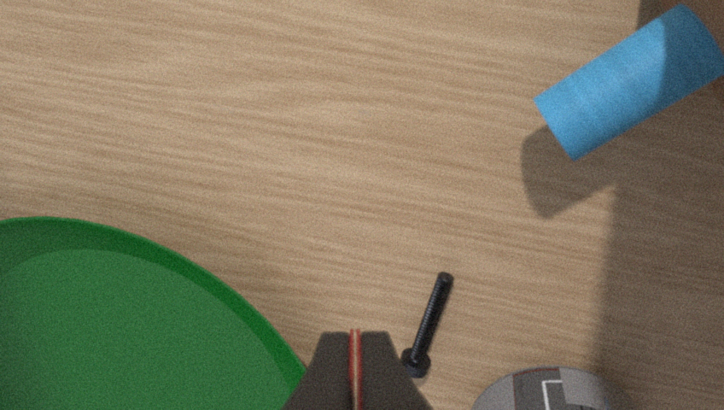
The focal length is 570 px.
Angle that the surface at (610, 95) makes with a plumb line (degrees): 74
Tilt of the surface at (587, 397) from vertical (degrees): 0
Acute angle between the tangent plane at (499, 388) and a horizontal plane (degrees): 90
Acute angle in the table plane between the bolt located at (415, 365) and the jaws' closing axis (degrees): 75
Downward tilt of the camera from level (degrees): 65
